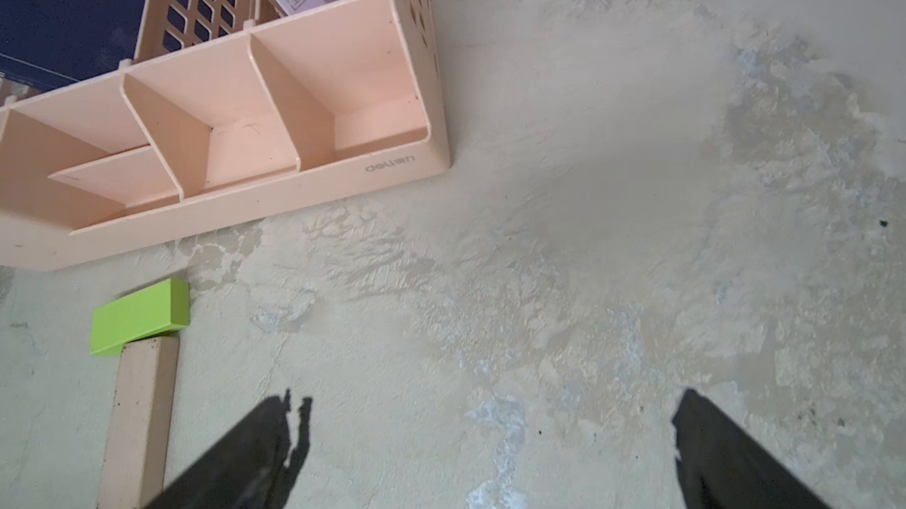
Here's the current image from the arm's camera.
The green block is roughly 3.2 centimeters across.
